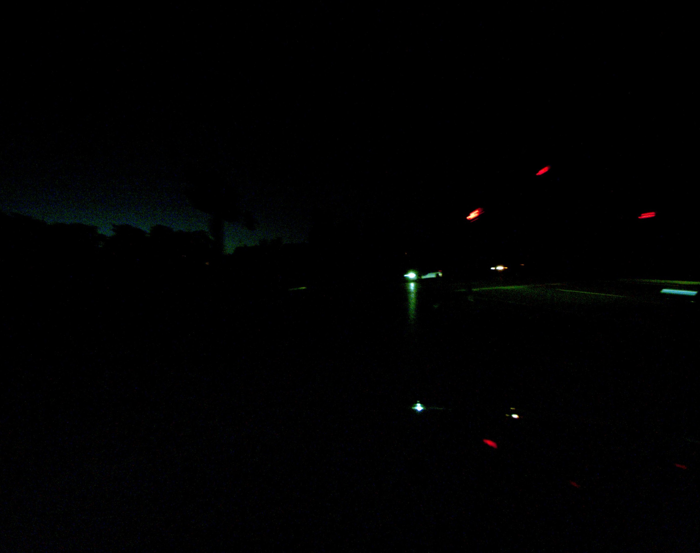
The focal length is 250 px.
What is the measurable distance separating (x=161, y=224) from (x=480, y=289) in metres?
75.9

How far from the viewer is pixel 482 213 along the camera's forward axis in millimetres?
47843

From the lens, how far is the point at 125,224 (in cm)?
4042

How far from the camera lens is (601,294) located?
10884 mm

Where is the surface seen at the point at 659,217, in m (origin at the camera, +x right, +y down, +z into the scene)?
(16.23, -3.25, 12.96)

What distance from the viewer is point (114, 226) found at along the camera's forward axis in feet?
123

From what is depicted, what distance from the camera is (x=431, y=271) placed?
26.8 metres

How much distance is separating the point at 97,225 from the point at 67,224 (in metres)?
3.67

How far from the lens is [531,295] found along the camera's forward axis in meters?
11.9

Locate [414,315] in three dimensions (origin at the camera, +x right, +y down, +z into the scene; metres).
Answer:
(2.28, 1.30, 8.83)

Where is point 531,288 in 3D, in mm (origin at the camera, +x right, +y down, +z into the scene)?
(10509, 531, 14357)

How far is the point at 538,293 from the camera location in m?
12.2

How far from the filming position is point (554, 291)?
12.6m

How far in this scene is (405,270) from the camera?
4044 cm
